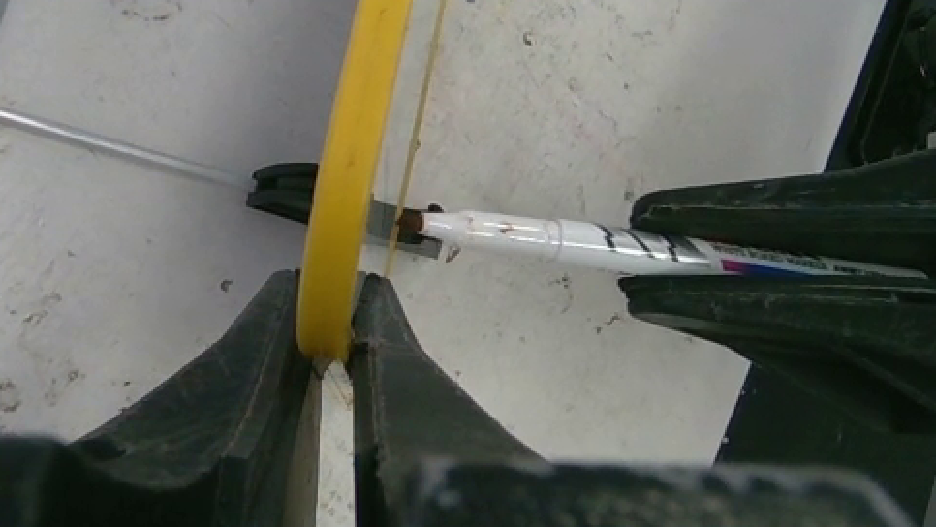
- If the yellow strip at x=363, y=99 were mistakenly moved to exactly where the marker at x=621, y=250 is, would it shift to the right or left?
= right
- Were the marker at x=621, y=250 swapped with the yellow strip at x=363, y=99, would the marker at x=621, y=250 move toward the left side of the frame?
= yes
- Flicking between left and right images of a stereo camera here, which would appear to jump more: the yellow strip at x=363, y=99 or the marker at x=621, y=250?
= the yellow strip
